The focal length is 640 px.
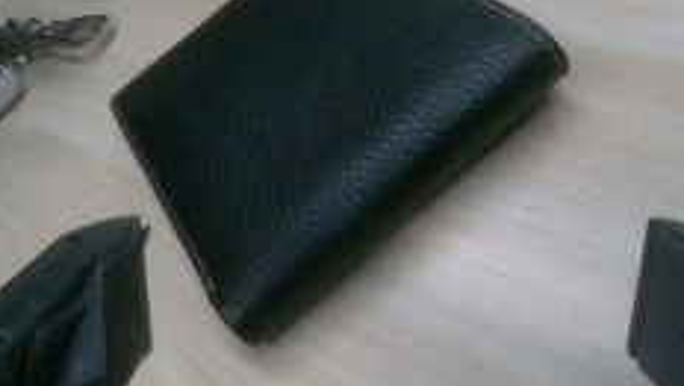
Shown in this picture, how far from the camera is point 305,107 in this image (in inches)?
6.71

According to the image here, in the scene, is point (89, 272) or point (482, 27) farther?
point (482, 27)

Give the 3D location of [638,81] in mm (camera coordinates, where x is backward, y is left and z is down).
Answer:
(-152, -70, -26)

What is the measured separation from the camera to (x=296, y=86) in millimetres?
176

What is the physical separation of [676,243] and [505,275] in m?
0.059

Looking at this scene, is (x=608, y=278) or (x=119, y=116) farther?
(x=119, y=116)

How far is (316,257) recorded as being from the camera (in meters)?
0.147

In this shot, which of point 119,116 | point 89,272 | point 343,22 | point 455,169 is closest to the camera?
point 89,272

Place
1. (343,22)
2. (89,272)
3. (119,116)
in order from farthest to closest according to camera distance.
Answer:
(119,116) > (343,22) > (89,272)

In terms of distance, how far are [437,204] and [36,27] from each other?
0.205 meters

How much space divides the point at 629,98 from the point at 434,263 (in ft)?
0.196

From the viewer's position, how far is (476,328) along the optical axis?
138mm

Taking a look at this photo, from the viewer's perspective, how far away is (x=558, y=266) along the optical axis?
137 mm

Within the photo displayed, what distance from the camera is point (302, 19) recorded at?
19.1 cm

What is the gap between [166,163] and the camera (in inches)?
7.27

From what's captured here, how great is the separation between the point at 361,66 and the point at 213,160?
0.156 ft

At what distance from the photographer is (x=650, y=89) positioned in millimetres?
150

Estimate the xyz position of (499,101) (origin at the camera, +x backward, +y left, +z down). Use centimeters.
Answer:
(-14.9, -3.6, -2.1)

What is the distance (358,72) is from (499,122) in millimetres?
40

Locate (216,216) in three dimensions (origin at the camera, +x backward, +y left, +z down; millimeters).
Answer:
(-165, 32, 6)

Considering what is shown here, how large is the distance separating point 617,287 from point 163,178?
121mm

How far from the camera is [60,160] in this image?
23.2 centimetres

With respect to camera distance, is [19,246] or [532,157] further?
[19,246]
